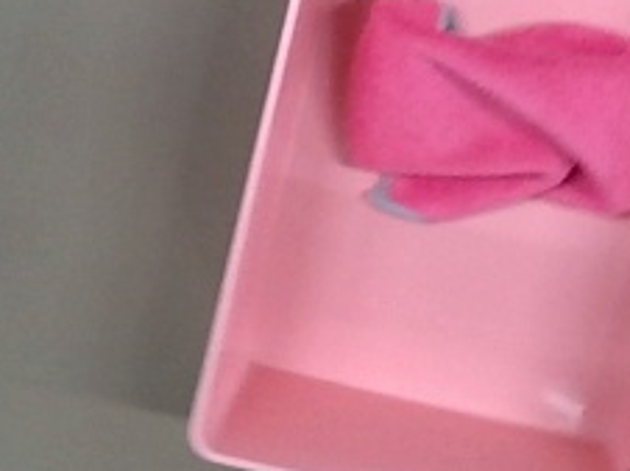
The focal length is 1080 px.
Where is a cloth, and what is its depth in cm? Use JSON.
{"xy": [522, 115], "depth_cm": 53.1}
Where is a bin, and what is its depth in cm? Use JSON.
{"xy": [452, 444], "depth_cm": 57.2}
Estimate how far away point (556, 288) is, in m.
0.605
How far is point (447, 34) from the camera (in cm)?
54.0
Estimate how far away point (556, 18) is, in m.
0.583
